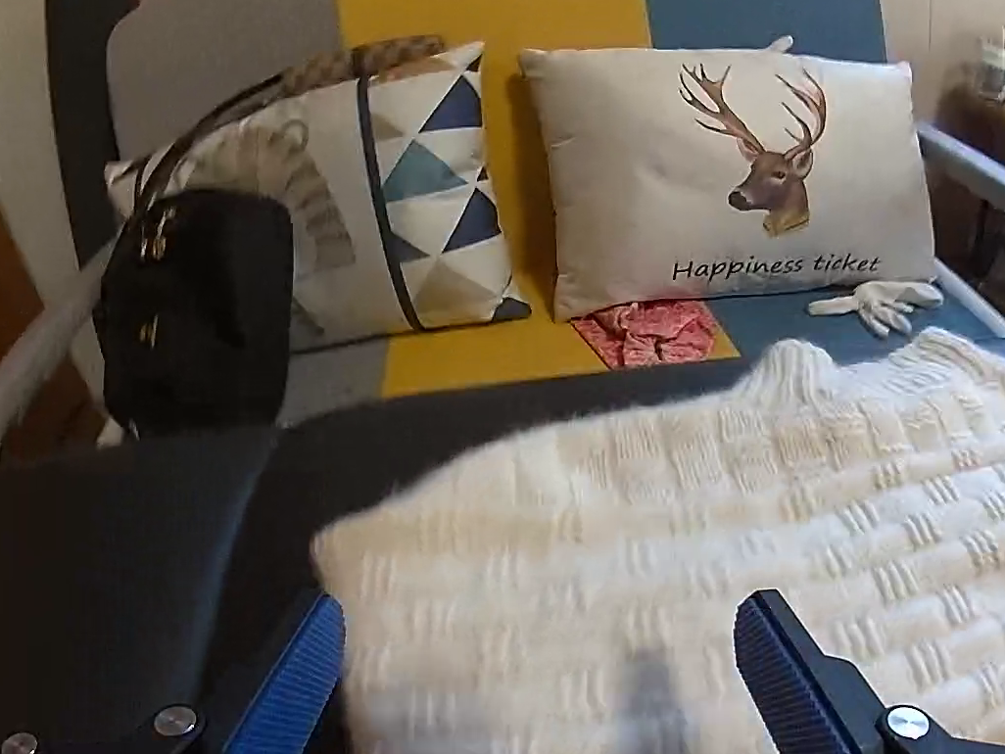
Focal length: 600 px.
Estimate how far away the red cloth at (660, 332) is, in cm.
66.6
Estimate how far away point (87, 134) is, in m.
0.644
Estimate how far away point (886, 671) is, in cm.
13.2
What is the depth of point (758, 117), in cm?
56.7
